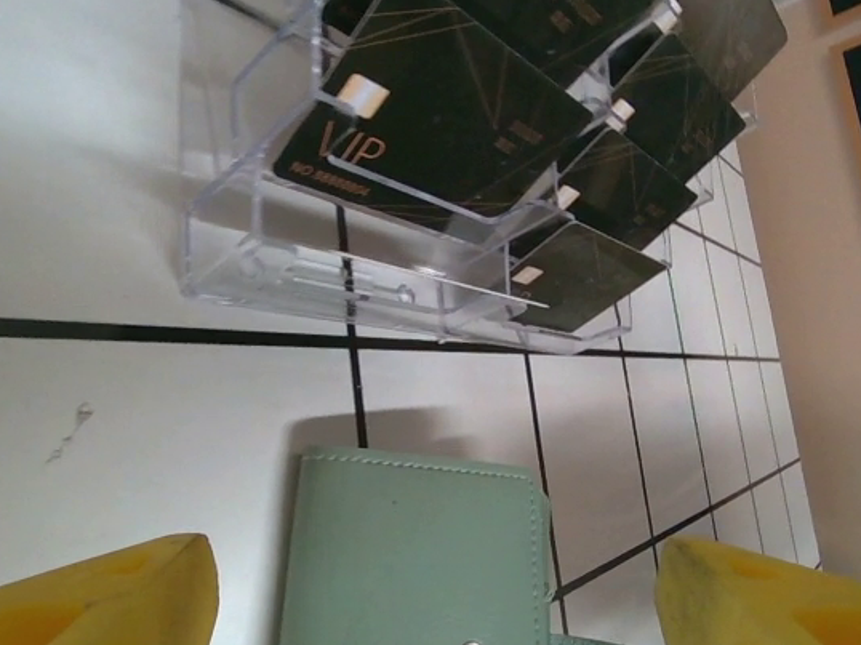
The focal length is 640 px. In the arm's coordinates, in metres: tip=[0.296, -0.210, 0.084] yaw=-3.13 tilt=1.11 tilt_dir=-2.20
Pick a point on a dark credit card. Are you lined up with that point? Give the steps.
Dark credit card: at (460, 120)
Spot straight below the gripper: (172, 563)
Gap right in the picture ≈ 0.032 m
Gap up in the picture ≈ 0.110 m
Picture right, in the arm's axes = (cos(yaw), sin(yaw)) = (cos(-3.13), sin(-3.13)) = (-1.000, -0.012)
Picture up, in the arm's axes = (-sin(yaw), cos(yaw)) = (0.012, -1.000)
Move = gap right × picture right + gap up × picture up = 0.032 × (-1.000, -0.012) + 0.110 × (0.012, -1.000) = (-0.031, -0.110) m
Goal = tip + move = (0.296, -0.210) + (-0.031, -0.110) = (0.265, -0.320) m
Length of the move = √((-0.031)² + (-0.110)²) = 0.114 m
Lined up (within 0.02 m)? 0.114 ≥ 0.02, so no
